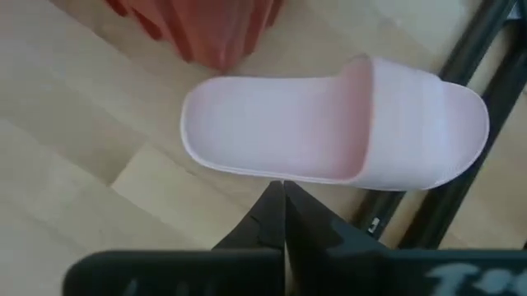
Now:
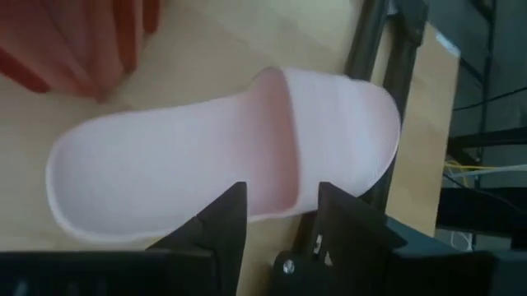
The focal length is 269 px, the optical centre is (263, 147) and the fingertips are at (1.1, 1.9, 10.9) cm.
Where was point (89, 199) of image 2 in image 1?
[206, 134]
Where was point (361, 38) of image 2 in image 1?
[466, 41]
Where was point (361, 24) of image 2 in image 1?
[471, 27]
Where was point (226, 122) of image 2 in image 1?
[315, 100]
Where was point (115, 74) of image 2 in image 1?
[238, 55]
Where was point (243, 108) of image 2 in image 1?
[331, 91]
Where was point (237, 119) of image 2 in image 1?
[325, 99]
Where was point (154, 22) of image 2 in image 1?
[274, 18]
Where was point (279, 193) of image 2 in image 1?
[343, 167]
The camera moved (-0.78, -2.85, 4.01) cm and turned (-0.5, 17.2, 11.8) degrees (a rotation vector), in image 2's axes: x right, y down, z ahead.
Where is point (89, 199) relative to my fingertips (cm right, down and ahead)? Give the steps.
In image 1: (206, 134)
Lens distortion: small
Without the rotation = (206, 134) rotated by (0.5, -17.2, -11.8) degrees = (111, 152)
Parallax in y = 152 - 199 = -47 px
Pixels from centre = 152 - 147 = 5 px
Depth = (focal length * move down - pixels from centre * move ahead) / parallax = (269 * (-2.85) - 5 * 4.01) / (-47) = (-766.65 - 20.05) / (-47) = -786.7 / (-47) = 16.7 cm
Right of the camera = (x - centre x) * depth / focal length = (89 - 263) * 16.7 / 269 = -10.8 cm
Down from the camera = (y - centre y) * depth / focal length = (199 - 147) * 16.7 / 269 = 3.2 cm
Offset = (right, down, depth) - fingertips = (-10.8, 3.2, 16.7) - (1.1, 1.9, 10.9) = (-11.9, 1.3, 5.8) cm
Between the fingers? no
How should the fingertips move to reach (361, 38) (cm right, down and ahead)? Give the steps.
In image 1: (466, 41)
Lens distortion: small, but the parallax is too slight for a reliable depth
Depth ≈ 27.2 cm
Right of the camera ≈ 10.0 cm
Down from the camera ≈ -11.2 cm
Offset = (right, down, depth) - fingertips = (10.0, -11.2, 27.2) - (1.1, 1.9, 10.9) = (8.9, -13.1, 16.3) cm
Between the fingers? no
